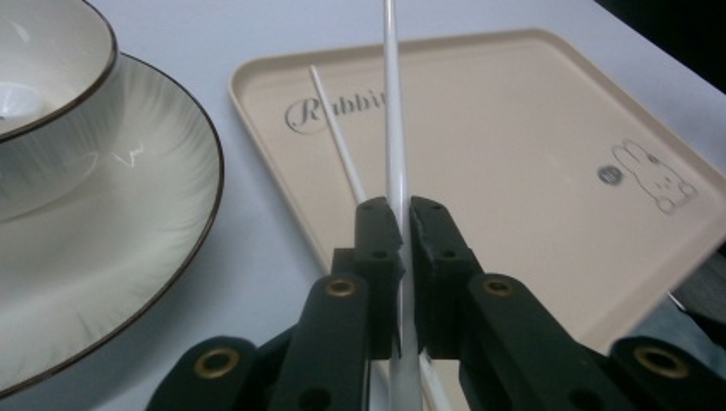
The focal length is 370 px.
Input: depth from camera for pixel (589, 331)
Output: 21.8 cm
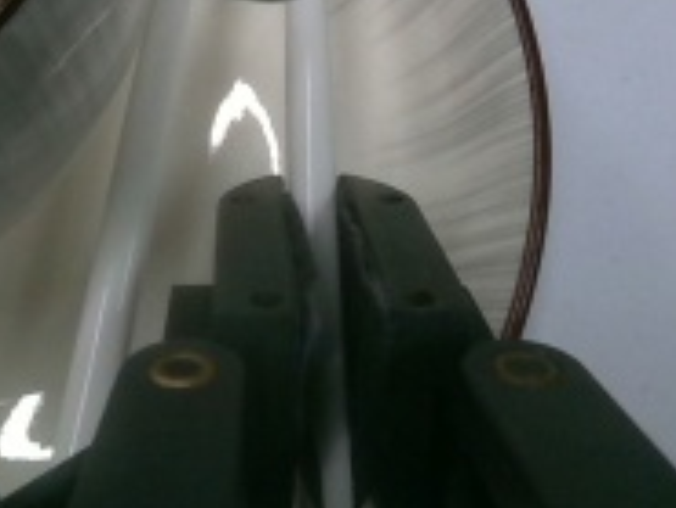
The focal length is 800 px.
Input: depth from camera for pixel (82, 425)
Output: 10.7 cm
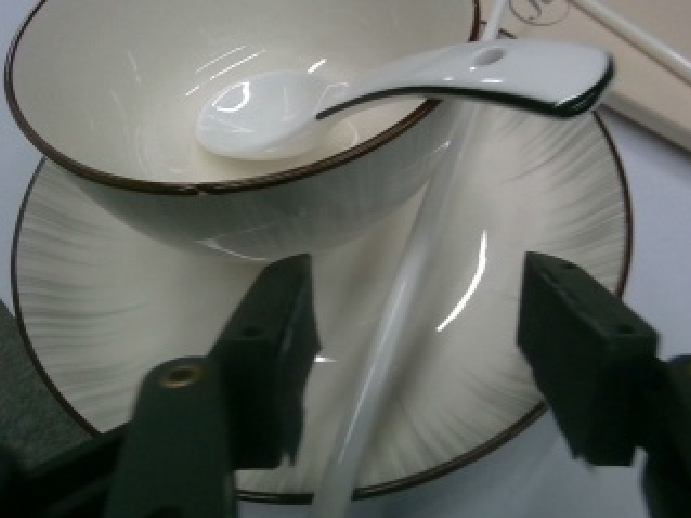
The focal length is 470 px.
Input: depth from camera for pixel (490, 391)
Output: 12.2 cm
